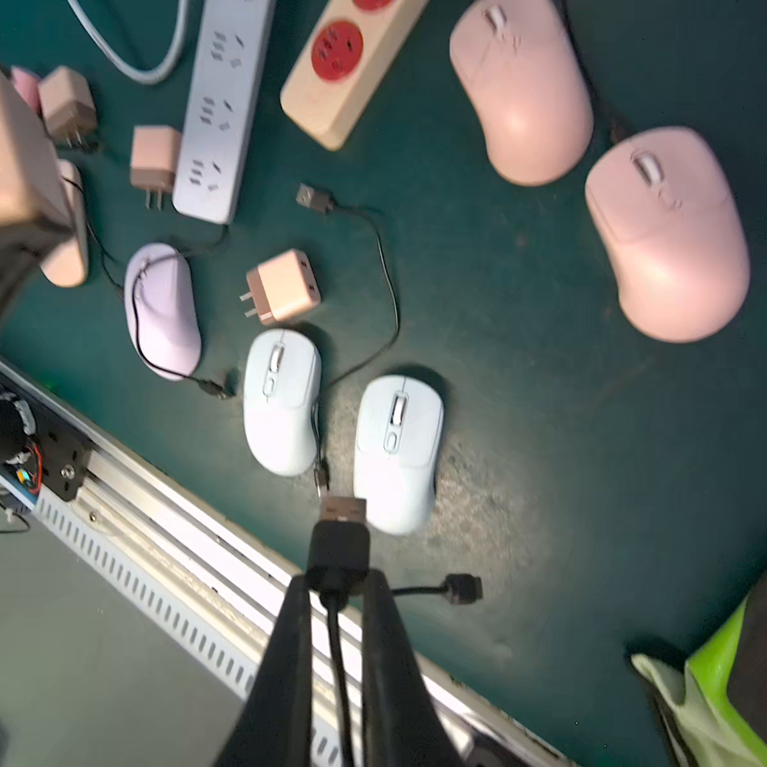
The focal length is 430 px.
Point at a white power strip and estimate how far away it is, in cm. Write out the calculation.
Pixel: (210, 161)
Opposite edges: (189, 101), (253, 113)
Apparent size = sqrt((253 - 189)^2 + (113 - 101)^2) = 65 px
True size: about 5.1 cm
Depth = focal length * true size / apparent size = 430 * 5.1 / 65 = 33.7 cm
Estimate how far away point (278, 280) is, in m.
0.321
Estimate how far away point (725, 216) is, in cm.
22.2
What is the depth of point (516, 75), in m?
0.245
